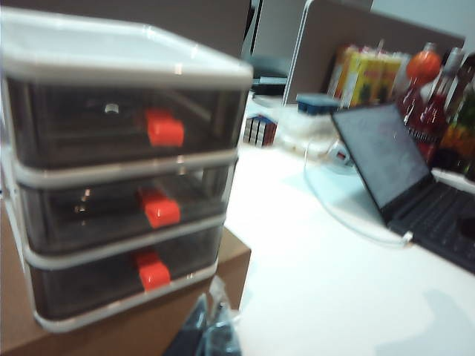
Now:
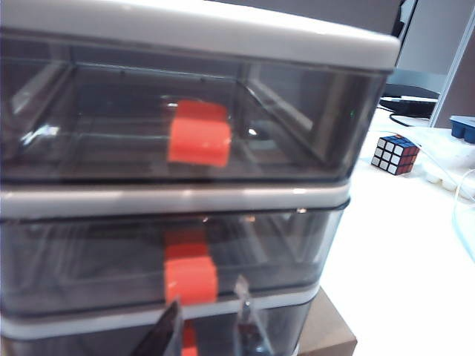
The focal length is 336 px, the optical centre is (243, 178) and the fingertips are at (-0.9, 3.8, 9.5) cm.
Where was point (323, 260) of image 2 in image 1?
[227, 198]
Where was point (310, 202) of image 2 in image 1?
[218, 162]
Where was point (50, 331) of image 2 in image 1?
[76, 260]
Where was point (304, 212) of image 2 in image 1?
[214, 169]
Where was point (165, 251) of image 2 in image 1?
[140, 200]
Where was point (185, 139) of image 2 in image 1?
[158, 132]
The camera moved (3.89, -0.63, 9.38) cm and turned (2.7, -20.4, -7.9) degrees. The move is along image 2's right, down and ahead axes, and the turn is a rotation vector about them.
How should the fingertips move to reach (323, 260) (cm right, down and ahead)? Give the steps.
Same point in image 1: (227, 198)
Lens distortion: small
Without the rotation = (227, 198) rotated by (-2.7, 20.4, 7.9) degrees = (346, 221)
Disparity in y = 221 - 260 = -39 px
Pixels from centre = 221 - 178 = 43 px
Depth = (focal length * move down - pixels from centre * move ahead) / disparity = (336 * (-0.63) - 43 * 9.38) / (-39) = (-211.68 - 403.34) / (-39) = -615.02 / (-39) = 15.8 cm
Right of the camera = (x - centre x) * depth / focal length = (323 - 243) * 15.8 / 336 = 3.8 cm
Down from the camera = (y - centre y) * depth / focal length = (260 - 178) * 15.8 / 336 = 3.9 cm
Offset = (right, down, depth) - fingertips = (3.8, 3.9, 15.8) - (-0.9, 3.8, 9.5) = (4.7, 0.1, 6.3) cm
Would closing now pinch that exact spot? no
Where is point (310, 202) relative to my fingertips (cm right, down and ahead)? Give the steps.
Same point in image 1: (218, 162)
Lens distortion: small
Without the rotation = (218, 162) rotated by (-2.7, 20.4, 7.9) degrees = (341, 183)
Disparity in x = 341 - 310 = 31 px
Pixels from centre = 341 - 243 = 98 px
Depth = (focal length * move right - pixels from centre * move ahead) / disparity = (336 * 3.89 - 98 * 9.38) / 31 = (1307.04 - 919.24) / 31 = 387.8 / 31 = 12.5 cm
Right of the camera = (x - centre x) * depth / focal length = (310 - 243) * 12.5 / 336 = 2.5 cm
Down from the camera = (y - centre y) * depth / focal length = (202 - 178) * 12.5 / 336 = 0.9 cm
Offset = (right, down, depth) - fingertips = (2.5, 0.9, 12.5) - (-0.9, 3.8, 9.5) = (3.4, -2.9, 3.0) cm
Would closing now pinch that exact spot? no
